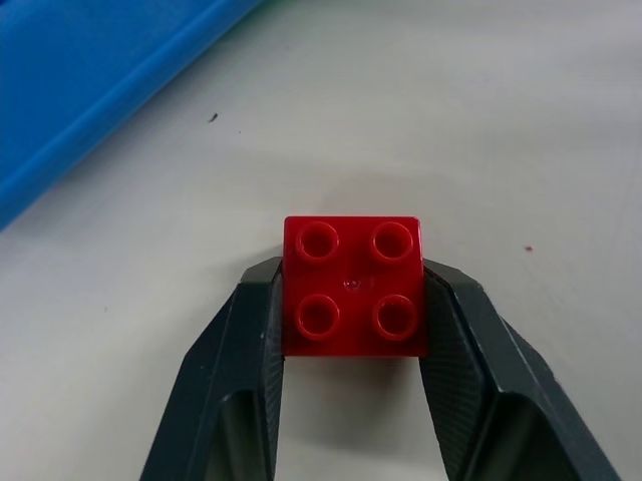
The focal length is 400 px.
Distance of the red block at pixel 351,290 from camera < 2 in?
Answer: No
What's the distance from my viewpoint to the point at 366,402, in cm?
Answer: 9
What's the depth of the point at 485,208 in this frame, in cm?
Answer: 12
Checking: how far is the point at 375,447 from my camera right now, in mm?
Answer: 92
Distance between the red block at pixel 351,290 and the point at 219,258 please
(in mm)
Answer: 44
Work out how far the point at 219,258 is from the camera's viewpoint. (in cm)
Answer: 11
